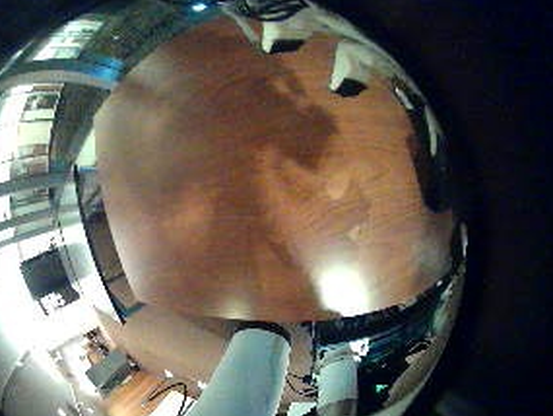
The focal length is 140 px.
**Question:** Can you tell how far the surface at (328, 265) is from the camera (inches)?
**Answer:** 7.3 in.

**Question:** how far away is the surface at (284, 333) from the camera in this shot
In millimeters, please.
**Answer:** 915 mm.

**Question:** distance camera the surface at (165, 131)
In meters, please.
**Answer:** 0.179 m.

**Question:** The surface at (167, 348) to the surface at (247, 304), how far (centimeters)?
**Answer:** 253.1 cm.

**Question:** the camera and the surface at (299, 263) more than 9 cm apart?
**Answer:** Yes.

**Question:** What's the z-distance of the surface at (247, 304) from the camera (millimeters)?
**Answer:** 194 mm.

